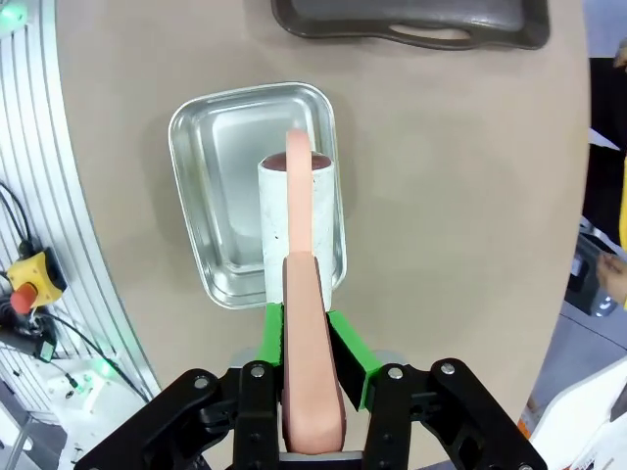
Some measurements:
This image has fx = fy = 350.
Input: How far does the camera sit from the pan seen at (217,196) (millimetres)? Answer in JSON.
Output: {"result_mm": 323}
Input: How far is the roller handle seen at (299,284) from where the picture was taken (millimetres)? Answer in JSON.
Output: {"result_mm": 149}
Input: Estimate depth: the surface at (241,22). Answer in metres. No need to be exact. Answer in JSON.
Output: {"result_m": 0.27}
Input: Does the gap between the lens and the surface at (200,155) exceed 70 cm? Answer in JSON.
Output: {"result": false}
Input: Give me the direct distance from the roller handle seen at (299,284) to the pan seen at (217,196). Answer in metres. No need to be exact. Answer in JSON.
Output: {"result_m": 0.20}
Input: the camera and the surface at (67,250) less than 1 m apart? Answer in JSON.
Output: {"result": true}
